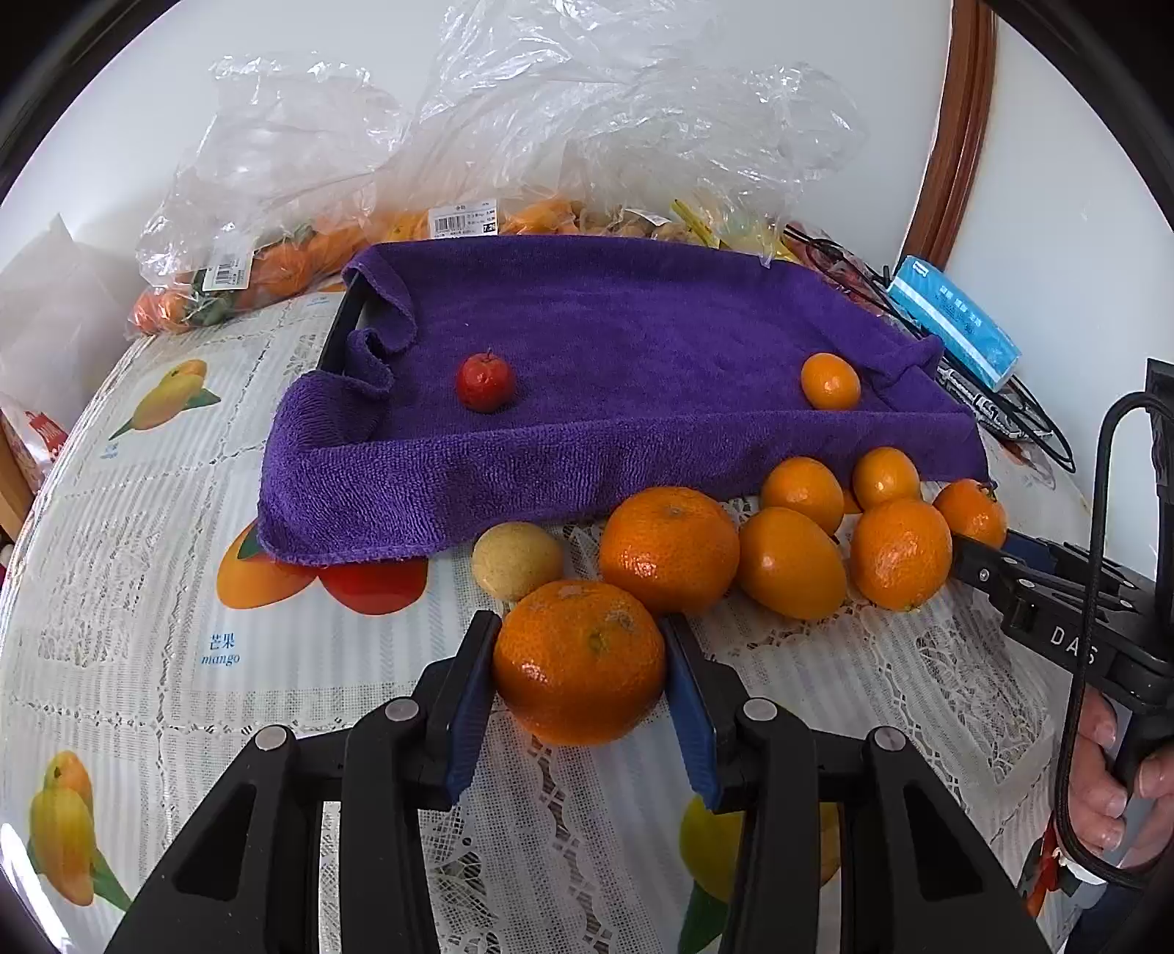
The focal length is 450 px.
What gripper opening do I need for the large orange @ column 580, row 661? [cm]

roughly 3.9 centimetres

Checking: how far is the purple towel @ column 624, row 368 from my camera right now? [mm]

Close to 214 millimetres.

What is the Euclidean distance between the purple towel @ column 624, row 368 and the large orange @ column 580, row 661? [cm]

Roughly 16.1 centimetres.

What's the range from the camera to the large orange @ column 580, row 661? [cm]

Depth: 9.0 centimetres.

